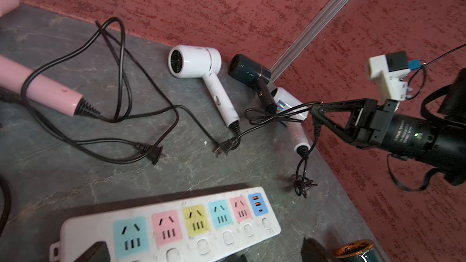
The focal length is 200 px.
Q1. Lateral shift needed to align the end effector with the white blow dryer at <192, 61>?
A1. left by 27 mm

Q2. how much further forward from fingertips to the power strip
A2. 90 mm

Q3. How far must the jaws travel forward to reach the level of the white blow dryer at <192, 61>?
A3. 392 mm

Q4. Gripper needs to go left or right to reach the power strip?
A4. left

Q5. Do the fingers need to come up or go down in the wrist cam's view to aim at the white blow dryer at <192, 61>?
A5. up

